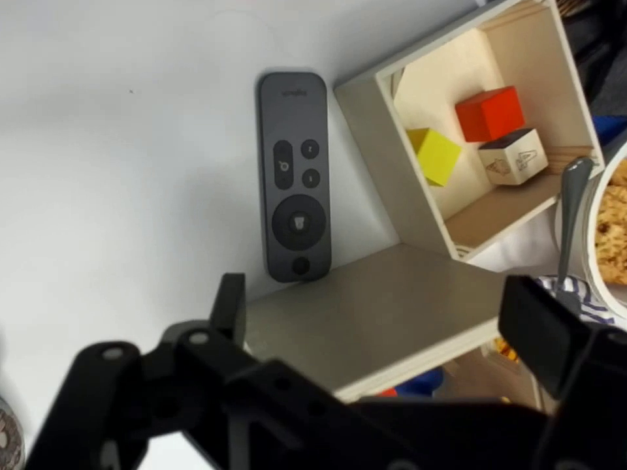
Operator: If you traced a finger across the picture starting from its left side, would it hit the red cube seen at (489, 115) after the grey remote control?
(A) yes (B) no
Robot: (A)
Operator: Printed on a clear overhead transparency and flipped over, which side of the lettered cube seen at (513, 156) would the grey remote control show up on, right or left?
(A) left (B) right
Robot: (B)
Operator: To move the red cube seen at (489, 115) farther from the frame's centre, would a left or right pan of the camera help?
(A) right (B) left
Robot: (B)
